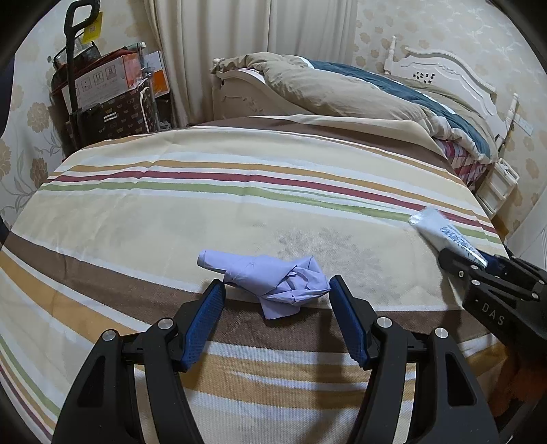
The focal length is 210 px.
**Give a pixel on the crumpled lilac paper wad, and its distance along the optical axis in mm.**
column 274, row 282, 106mm

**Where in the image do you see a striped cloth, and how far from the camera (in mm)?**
column 205, row 212, 169mm

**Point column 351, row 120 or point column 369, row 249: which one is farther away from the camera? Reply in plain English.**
Of point column 351, row 120 and point column 369, row 249, the more remote from the camera is point column 351, row 120.

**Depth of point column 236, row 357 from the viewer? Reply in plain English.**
The camera depth at point column 236, row 357 is 100mm.

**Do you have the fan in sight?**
No

